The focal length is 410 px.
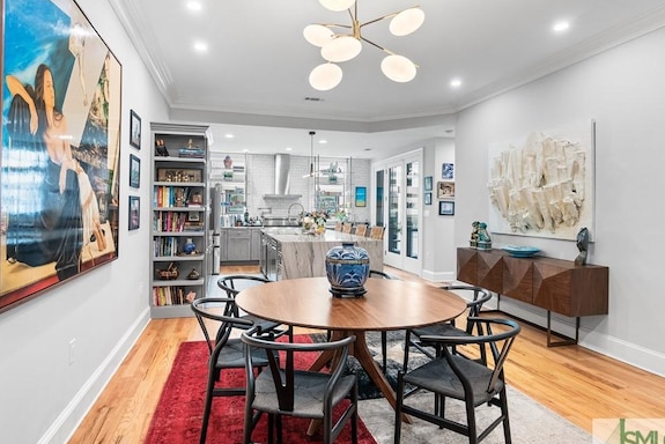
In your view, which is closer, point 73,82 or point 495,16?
point 73,82

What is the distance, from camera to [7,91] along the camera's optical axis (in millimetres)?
1490

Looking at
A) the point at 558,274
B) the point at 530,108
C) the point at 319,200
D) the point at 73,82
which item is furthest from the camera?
the point at 319,200

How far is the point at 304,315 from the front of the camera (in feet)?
6.55

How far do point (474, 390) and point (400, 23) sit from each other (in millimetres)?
2078

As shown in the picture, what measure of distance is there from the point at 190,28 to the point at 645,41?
3.75 meters

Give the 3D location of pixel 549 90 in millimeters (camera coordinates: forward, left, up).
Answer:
(4173, -2245, 1355)

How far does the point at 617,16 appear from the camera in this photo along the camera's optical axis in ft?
10.5

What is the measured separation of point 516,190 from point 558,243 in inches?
29.1

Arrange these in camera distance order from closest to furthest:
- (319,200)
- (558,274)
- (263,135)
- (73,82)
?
(73,82), (558,274), (263,135), (319,200)

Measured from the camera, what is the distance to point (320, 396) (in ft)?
5.83

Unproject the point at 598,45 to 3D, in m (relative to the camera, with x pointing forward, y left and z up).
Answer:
(3.60, -2.38, 1.58)

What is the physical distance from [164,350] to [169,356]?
0.17m

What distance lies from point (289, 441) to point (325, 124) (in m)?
5.14

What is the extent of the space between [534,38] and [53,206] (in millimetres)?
3869

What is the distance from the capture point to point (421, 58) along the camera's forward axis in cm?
415

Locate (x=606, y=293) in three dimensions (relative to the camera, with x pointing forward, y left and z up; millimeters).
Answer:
(3520, -2393, -620)

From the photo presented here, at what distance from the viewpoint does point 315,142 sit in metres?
7.87

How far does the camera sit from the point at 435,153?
7.28 meters

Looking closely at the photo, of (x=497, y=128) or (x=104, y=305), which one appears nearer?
(x=104, y=305)

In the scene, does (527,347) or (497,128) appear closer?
(527,347)

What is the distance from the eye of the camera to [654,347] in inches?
124

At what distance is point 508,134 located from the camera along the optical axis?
15.6 feet
